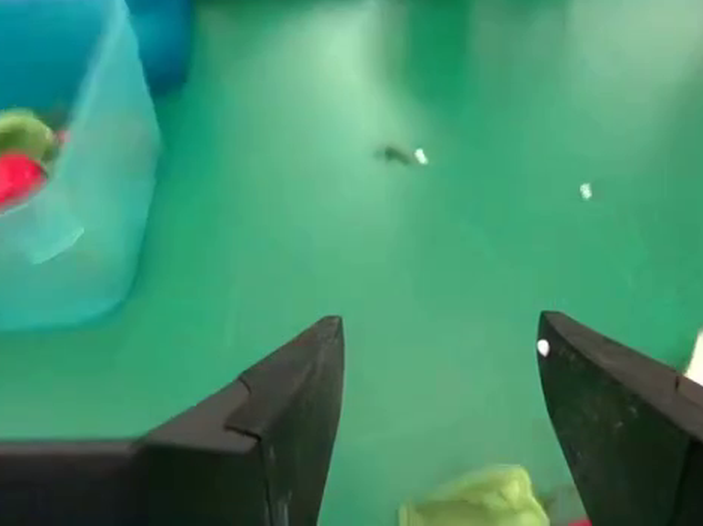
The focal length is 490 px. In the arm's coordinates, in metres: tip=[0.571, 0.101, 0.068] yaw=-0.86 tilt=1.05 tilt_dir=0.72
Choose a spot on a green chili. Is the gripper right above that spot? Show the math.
Green chili: at (471, 495)
Where the gripper would land: (424, 438)
Error right in the image ≈ 0.012 m
Error up in the image ≈ -0.020 m
Image right, in the arm's axes = (cos(yaw), sin(yaw)) = (cos(-0.86), sin(-0.86)) = (0.652, -0.758)
Image up, in the arm's axes = (-sin(yaw), cos(yaw)) = (0.758, 0.652)
Move = error right × image right + error up × image up = 0.012 × (0.652, -0.758) + (-0.020) × (0.758, 0.652) = (-0.007, -0.022) m
Goal = tip + move = (0.571, 0.101) + (-0.007, -0.022) = (0.564, 0.079) m
Length of the move = √((-0.007)² + (-0.022)²) = 0.023 m
Lined up (within 0.02 m)? 0.023 ≥ 0.02, so no
